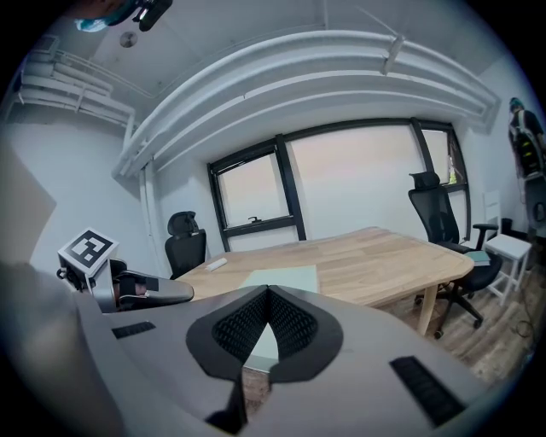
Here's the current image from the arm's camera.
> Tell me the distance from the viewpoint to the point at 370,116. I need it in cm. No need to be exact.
92 cm
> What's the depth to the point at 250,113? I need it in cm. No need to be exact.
98 cm
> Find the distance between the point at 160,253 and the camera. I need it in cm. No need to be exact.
122 cm
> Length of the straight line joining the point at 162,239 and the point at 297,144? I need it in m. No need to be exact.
1.88 m
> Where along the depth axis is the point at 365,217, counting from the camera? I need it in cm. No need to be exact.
112 cm
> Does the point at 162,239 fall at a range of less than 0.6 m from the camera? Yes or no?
No
